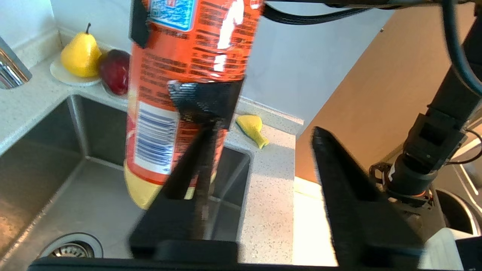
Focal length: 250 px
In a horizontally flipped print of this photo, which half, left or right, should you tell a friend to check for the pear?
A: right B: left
A
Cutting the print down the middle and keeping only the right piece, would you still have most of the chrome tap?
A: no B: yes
A
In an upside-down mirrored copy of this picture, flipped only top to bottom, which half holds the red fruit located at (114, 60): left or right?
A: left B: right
A
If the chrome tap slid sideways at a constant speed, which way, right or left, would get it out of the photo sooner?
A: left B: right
A
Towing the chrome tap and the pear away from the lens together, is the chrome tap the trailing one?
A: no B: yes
B
